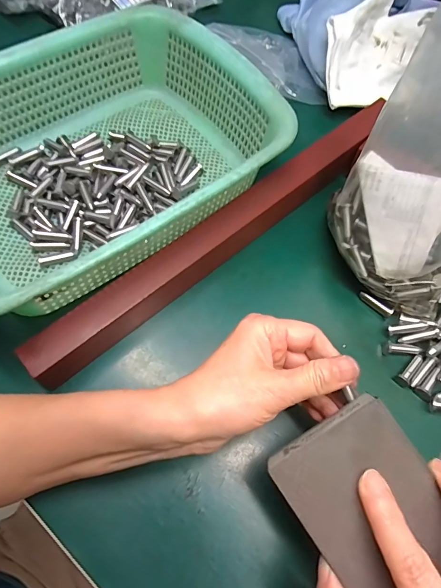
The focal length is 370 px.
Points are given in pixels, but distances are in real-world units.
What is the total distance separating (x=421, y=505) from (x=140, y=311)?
211 mm

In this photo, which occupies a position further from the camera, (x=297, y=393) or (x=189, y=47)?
(x=189, y=47)

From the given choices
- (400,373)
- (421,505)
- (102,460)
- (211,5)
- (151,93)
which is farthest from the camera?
(211,5)

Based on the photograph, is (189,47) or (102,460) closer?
(102,460)

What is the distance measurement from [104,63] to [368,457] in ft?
1.305

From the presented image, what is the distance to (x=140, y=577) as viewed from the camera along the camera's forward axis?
23.0 cm

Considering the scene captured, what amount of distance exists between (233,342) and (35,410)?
119 mm

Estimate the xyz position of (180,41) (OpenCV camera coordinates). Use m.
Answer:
(-0.038, -0.236, 0.354)

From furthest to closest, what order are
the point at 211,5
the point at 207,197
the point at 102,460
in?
1. the point at 211,5
2. the point at 207,197
3. the point at 102,460

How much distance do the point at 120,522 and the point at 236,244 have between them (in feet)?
0.733

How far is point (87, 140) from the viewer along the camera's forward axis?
14.60 inches

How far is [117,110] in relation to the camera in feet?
1.283

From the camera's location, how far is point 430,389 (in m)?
0.284

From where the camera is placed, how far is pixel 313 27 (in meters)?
0.400

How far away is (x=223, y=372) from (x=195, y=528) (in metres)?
0.118

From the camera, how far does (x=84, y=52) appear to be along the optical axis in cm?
34.7

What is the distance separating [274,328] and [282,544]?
0.145 m

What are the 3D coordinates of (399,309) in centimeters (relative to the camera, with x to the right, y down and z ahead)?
(14.8, 1.3, 30.7)

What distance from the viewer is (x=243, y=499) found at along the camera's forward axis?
0.252 m

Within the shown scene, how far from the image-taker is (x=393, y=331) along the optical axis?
0.300 metres

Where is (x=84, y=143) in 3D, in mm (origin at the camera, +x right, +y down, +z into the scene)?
(-132, -147, 369)

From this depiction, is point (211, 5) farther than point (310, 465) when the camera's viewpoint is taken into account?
Yes

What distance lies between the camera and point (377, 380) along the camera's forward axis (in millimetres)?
297
